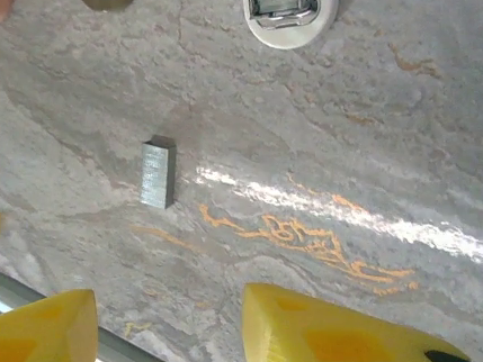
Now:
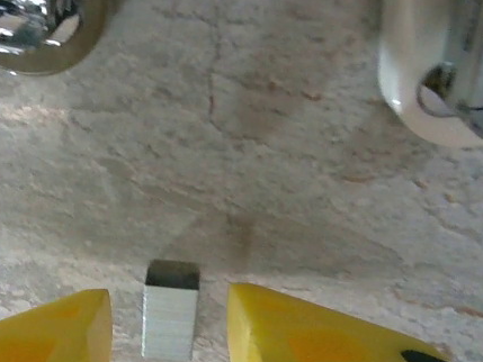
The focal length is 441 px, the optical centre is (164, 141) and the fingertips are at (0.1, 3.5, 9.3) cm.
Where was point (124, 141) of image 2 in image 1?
[142, 55]
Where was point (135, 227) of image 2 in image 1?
[145, 110]
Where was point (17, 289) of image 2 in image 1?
[89, 150]
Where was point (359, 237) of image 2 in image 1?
[261, 127]
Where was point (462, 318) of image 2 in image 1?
[338, 206]
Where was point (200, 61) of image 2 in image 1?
[175, 10]
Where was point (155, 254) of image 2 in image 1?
[154, 130]
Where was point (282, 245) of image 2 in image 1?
[218, 129]
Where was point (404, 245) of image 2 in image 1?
[288, 135]
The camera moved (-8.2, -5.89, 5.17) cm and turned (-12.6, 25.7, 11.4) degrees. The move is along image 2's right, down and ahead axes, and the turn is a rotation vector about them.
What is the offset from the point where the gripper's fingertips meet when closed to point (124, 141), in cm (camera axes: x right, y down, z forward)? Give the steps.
In image 1: (142, 55)
Lens distortion: small
Corrected for the turn = (142, 55) rotated by (12.6, -25.7, -11.4) degrees = (-120, -45)
Disparity in x = -120 - 124 = -244 px
Pixels from centre = -120 - 164 = -284 px
Depth = (focal length × move right - pixels from centre × move ahead) / disparity = (441 × (-8.2) - (-284) × 5.17) / (-244) = (-3616.2 - (-1468.28)) / (-244) = -2147.92 / (-244) = 8.8 cm
Right of the camera = (x - centre x) × depth / focal length = (124 - 164) × 8.8 / 441 = -0.8 cm
Down from the camera = (y - centre y) × depth / focal length = (141 - 141) × 8.8 / 441 = 0.0 cm
From the fingertips = (right, down, depth) - fingertips = (-0.8, 0.0, 8.8) - (0.1, 3.5, 9.3) = (-0.9, -3.5, -0.5) cm
Between the fingers? no
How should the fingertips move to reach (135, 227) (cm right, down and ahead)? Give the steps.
In image 1: (145, 110)
Lens distortion: small
Corrected for the turn = (145, 110) rotated by (12.6, -25.7, -11.4) degrees = (-96, 24)
Disparity in x = -96 - 135 = -231 px
Pixels from centre = -96 - 164 = -260 px
Depth = (focal length × move right - pixels from centre × move ahead) / disparity = (441 × (-8.2) - (-260) × 5.17) / (-231) = (-3616.2 - (-1344.2)) / (-231) = -2272 / (-231) = 9.8 cm
Right of the camera = (x - centre x) × depth / focal length = (135 - 164) × 9.8 / 441 = -0.6 cm
Down from the camera = (y - centre y) × depth / focal length = (227 - 141) × 9.8 / 441 = 1.9 cm
From the fingertips = (right, down, depth) - fingertips = (-0.6, 1.9, 9.8) - (0.1, 3.5, 9.3) = (-0.7, -1.6, 0.5) cm
Between the fingers? maybe
